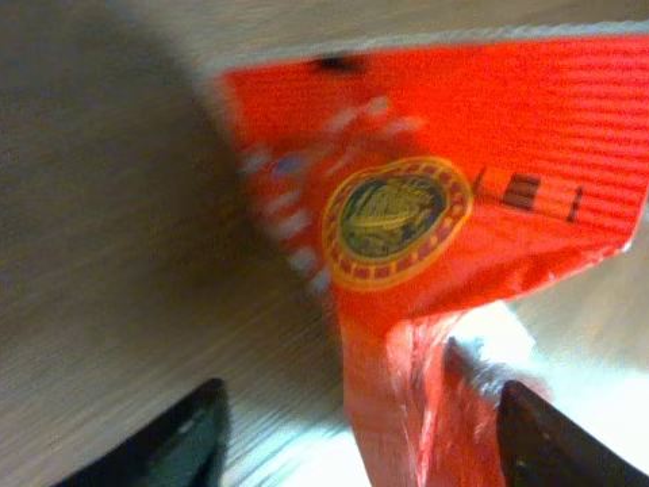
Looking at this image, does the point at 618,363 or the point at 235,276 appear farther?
the point at 618,363

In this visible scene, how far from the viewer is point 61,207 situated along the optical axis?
0.114m

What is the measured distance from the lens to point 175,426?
0.073 m

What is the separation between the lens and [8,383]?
10.8cm

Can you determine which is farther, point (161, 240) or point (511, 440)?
point (161, 240)

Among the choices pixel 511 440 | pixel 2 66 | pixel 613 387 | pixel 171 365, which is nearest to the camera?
pixel 511 440

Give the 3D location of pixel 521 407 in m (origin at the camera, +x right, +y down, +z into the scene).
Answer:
(0.036, 0.030, 0.078)

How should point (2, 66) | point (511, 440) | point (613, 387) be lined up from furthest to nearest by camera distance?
1. point (613, 387)
2. point (2, 66)
3. point (511, 440)

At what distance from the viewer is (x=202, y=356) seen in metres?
0.135

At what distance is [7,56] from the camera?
0.353ft

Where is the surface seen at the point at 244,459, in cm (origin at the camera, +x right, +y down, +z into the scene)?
(-2.6, 6.9, 14.3)

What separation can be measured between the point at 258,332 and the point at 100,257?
52mm

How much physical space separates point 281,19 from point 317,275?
9.0 centimetres

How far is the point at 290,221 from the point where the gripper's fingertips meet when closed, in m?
0.066

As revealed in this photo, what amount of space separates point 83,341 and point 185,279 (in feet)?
0.098

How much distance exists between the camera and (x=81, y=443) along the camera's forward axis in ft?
0.383

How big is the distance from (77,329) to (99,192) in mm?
35

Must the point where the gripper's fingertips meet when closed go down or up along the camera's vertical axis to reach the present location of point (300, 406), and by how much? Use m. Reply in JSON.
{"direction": "down", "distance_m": 0.023}

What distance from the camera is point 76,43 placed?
0.116 meters

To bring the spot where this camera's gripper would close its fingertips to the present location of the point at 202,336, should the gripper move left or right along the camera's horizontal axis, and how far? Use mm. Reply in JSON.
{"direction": "left", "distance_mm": 44}

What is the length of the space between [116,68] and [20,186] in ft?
0.128

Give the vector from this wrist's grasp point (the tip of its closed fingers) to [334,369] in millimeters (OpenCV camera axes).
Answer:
(-4, 13, 71)

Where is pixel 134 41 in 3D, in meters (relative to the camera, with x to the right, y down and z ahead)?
(-0.052, -0.055, 0.124)

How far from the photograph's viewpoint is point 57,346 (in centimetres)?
11.3

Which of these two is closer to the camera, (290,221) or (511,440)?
(511,440)

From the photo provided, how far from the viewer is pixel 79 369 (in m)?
0.116

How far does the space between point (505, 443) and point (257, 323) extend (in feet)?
0.279
